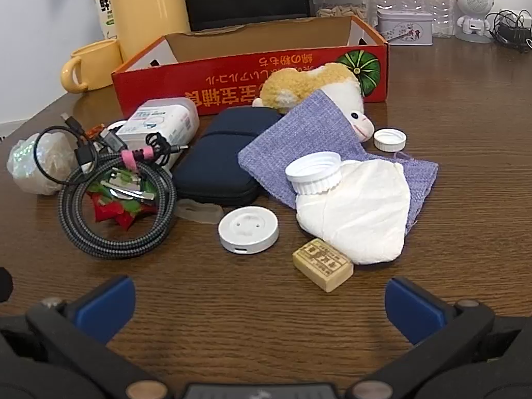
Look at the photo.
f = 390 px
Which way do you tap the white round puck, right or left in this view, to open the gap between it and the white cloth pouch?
Left.

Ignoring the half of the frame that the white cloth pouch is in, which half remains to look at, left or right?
Left.

